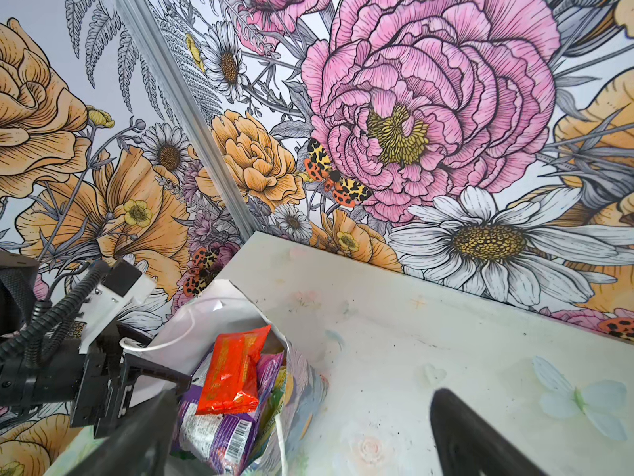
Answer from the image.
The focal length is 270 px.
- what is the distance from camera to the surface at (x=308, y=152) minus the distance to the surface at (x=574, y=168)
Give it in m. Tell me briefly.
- Just about 0.205m.
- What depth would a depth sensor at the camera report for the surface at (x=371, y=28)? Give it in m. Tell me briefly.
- Approximately 0.358m.
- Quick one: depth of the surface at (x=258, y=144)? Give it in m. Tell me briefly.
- I'd estimate 0.608m.
